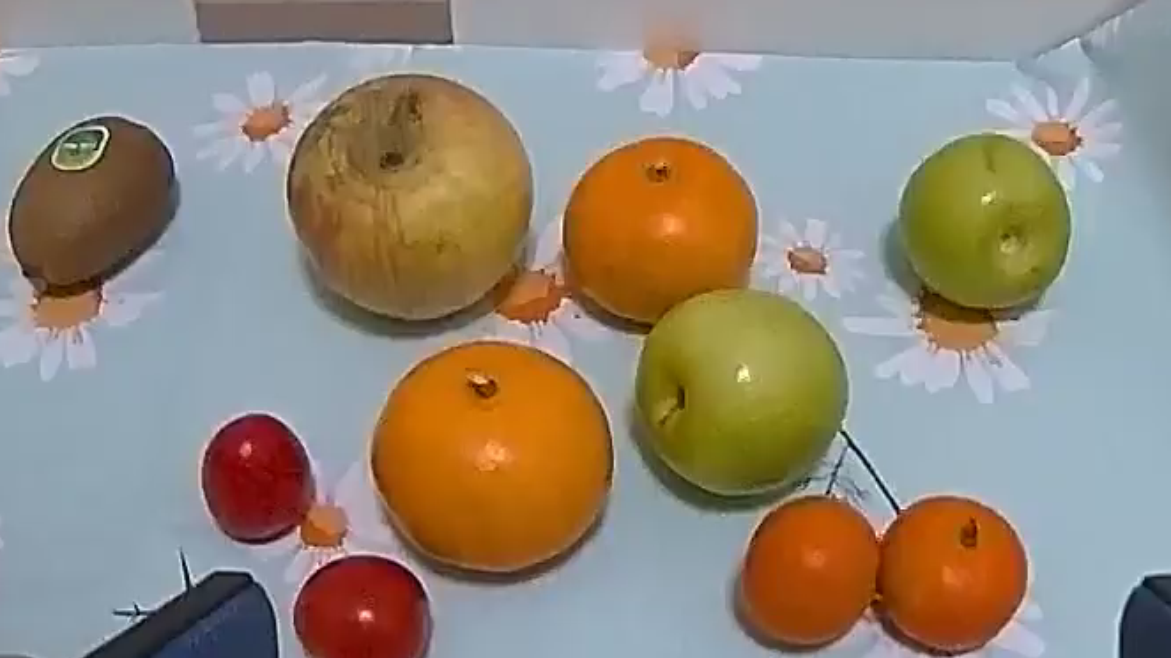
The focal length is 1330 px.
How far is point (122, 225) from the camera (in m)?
0.400
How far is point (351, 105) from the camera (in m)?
0.381
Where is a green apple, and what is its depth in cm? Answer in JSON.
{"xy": [743, 379], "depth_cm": 33.1}
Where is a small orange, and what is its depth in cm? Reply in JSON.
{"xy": [950, 563], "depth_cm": 31.2}
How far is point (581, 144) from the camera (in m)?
0.458
